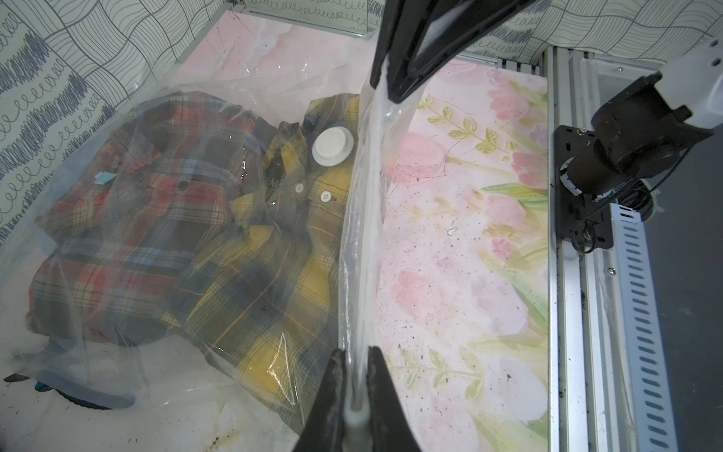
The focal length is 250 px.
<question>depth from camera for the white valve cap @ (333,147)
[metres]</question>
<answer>0.301 metres</answer>
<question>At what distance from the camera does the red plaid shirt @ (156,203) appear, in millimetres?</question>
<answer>321 millimetres</answer>
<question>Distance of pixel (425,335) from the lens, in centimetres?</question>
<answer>31.5 centimetres</answer>
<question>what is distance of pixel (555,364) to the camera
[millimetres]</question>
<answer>301 millimetres</answer>
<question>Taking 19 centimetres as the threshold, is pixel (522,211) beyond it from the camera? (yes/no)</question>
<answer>Yes</answer>
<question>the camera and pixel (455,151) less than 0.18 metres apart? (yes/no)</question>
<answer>No</answer>
